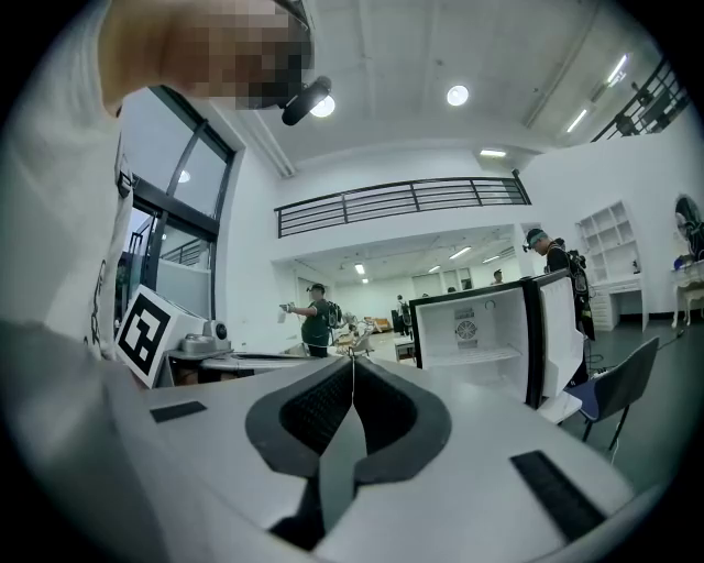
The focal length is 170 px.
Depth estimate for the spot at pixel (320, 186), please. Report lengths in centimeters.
347.0 cm.
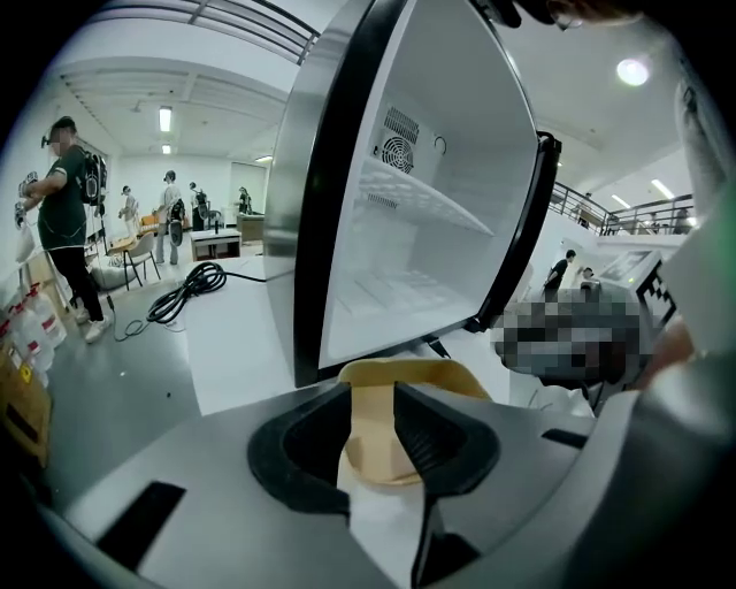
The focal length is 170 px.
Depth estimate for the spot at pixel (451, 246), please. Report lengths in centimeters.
39.6 cm.
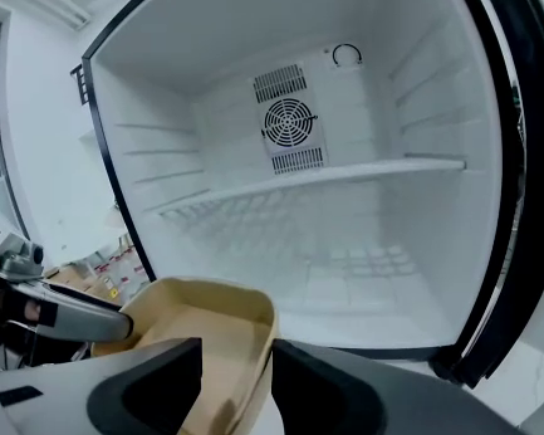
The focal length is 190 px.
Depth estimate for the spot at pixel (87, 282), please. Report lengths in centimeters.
123.8 cm.
